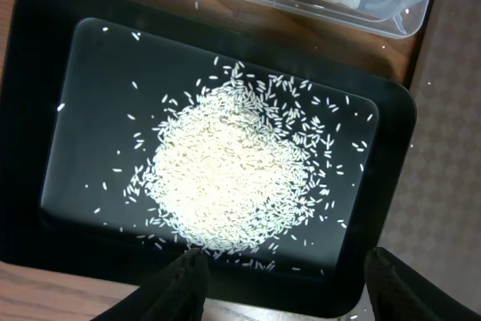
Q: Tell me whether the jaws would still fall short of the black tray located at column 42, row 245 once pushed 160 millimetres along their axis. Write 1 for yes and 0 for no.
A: 0
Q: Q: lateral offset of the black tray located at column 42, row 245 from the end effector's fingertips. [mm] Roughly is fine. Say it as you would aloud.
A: left: one hundred seventy-eight millimetres
